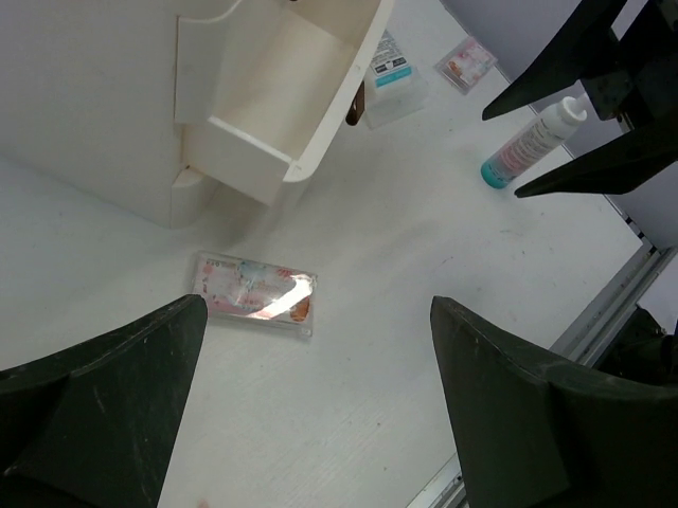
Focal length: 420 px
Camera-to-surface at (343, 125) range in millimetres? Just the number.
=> 518
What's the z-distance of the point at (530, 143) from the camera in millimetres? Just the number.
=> 496
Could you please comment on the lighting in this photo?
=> The lighting is rather dim, with a bright reflection on the shiny packet nearest the camera.
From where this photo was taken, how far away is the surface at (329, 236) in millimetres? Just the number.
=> 449
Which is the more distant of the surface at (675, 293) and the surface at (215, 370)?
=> surface at (675, 293)
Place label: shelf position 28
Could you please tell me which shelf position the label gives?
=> Shelf position 28
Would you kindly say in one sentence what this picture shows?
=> It shows robot grippers over a white table with an open white drawer, a few clear packaged items and a bottle.
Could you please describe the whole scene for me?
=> A white work surface is seen from above, with dark gripper fingers reaching in from the lower left and lower right and another dark gripper at the upper right. An open white drawer juts out from a white cabinet at the top, and a flat clear packet with a pink printed design lies below it. Further back are a white bottle with a teal base, a smaller clear packet and a translucent item with a blue-and-white label.
